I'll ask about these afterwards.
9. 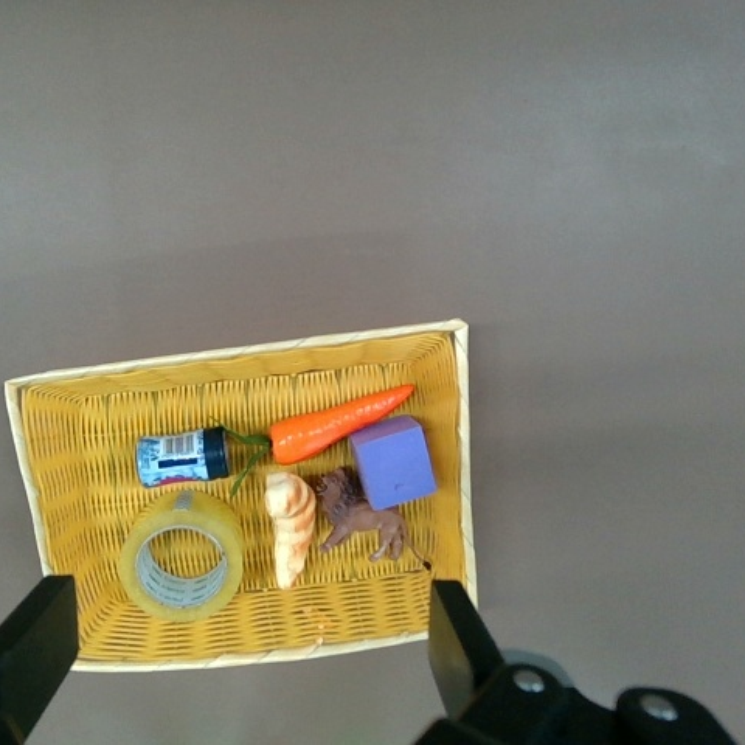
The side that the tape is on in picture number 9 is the left.
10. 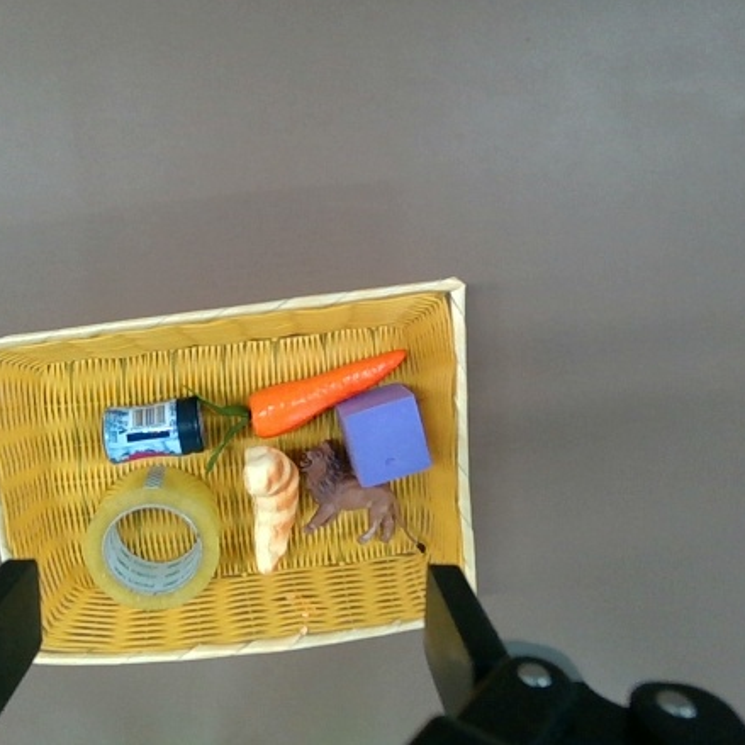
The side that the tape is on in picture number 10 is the left.
